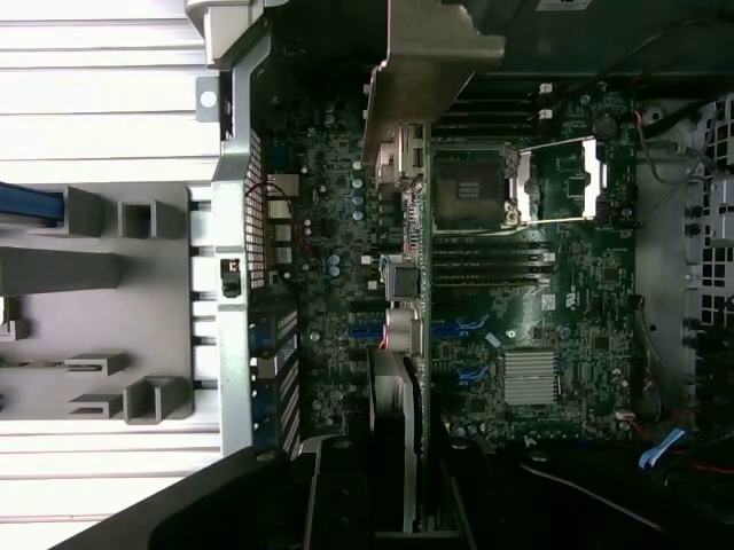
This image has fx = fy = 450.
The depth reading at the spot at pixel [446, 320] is 38 cm.
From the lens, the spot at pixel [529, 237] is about 38 cm away.
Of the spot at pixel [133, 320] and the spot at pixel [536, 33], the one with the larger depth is the spot at pixel [133, 320].
